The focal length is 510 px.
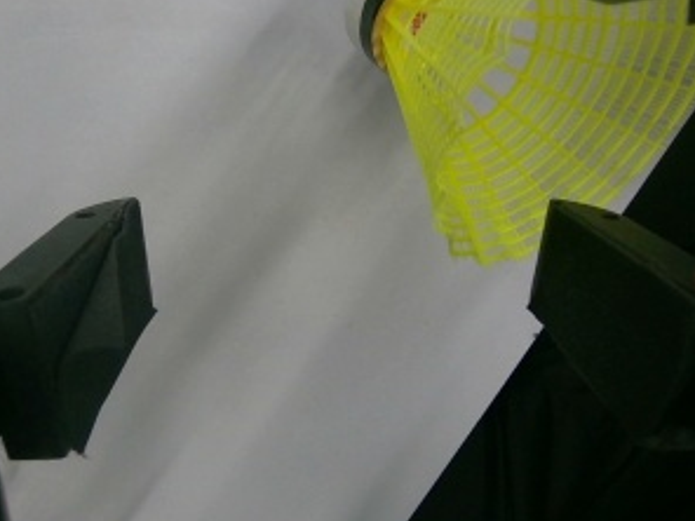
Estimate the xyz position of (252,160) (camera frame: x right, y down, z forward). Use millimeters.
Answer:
(-31, -32, 162)

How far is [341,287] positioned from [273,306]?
2.5cm

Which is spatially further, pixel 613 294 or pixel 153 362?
pixel 153 362

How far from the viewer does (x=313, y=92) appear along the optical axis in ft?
0.54

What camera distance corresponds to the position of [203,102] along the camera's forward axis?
0.506ft

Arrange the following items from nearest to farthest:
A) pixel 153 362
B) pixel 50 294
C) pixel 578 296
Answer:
pixel 50 294 < pixel 578 296 < pixel 153 362

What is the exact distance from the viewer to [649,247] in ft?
0.27

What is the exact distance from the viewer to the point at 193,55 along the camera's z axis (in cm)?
15.1

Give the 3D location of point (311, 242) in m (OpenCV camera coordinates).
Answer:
(-0.013, -0.006, 0.173)

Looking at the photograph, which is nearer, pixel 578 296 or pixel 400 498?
pixel 578 296

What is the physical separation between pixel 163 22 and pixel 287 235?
0.07 meters

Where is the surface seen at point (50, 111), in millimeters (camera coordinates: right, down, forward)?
(-85, -43, 141)

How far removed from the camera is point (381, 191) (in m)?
0.18

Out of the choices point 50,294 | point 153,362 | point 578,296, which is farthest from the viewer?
point 153,362

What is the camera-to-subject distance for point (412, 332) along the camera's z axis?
19.0cm

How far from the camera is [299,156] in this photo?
0.17 m

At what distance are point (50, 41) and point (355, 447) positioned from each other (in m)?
0.17

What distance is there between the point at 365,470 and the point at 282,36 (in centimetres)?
15.6

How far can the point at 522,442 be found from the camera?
291 mm

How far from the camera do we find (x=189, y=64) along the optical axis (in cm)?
15.1

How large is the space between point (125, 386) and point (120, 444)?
0.067ft

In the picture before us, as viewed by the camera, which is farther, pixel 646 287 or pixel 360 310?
pixel 360 310

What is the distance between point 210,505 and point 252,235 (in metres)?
0.10
